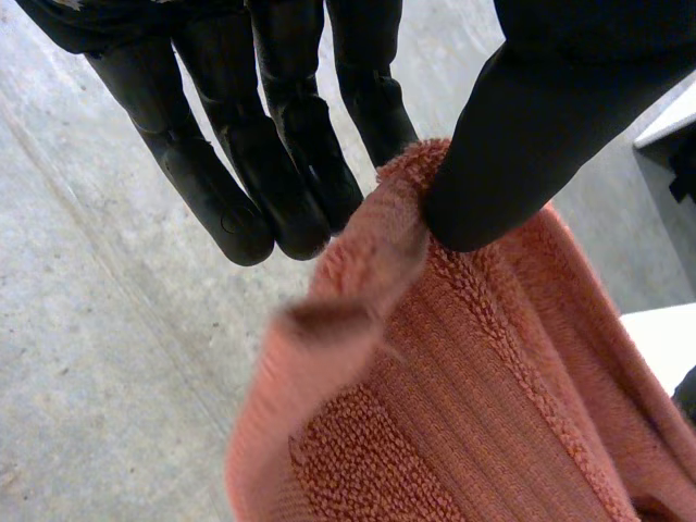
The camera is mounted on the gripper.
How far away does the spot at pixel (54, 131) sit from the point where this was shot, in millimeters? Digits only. 667
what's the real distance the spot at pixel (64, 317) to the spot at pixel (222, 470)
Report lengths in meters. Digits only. 0.330
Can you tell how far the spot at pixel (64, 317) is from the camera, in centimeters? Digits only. 61.2
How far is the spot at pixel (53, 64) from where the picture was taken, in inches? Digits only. 27.2
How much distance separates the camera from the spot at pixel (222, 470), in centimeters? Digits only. 66.4
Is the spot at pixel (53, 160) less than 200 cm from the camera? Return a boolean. true
